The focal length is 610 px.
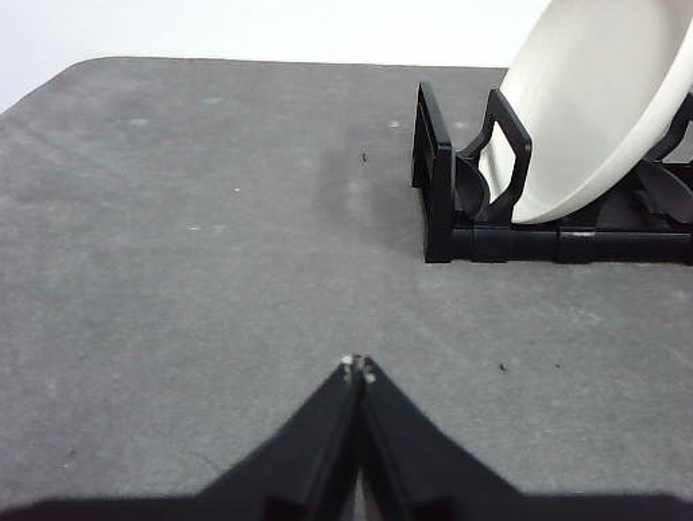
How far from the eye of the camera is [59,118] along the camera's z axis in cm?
56.5

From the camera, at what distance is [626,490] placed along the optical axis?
0.796 feet

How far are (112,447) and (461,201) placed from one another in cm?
25.4

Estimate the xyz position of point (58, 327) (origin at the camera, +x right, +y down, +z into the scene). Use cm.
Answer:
(-14.8, 3.4, 32.0)

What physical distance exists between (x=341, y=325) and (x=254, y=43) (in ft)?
1.665

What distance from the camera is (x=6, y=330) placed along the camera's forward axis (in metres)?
0.319

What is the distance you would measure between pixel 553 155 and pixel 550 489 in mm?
227

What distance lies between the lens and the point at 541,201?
369 millimetres

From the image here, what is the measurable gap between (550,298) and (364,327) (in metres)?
0.109

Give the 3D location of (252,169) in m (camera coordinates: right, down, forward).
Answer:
(-0.074, -0.072, 0.481)

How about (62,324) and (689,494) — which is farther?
(62,324)

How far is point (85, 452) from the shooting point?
25.6cm

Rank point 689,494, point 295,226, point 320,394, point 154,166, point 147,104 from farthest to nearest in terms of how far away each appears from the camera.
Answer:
point 147,104 → point 154,166 → point 295,226 → point 689,494 → point 320,394

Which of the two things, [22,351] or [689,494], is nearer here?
[689,494]

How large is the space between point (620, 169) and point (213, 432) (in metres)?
0.229

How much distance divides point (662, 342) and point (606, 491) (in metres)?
0.107

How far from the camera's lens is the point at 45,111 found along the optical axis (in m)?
0.580

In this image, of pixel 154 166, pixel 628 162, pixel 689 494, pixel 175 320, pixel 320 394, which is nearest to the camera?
pixel 320 394

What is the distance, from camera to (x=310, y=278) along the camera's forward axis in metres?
0.359

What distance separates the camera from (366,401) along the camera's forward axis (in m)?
0.108

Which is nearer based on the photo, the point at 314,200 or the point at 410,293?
the point at 410,293

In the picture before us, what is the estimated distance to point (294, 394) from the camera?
283 mm

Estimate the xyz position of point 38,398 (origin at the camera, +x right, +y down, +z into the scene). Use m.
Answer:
(-0.138, 0.062, 0.280)
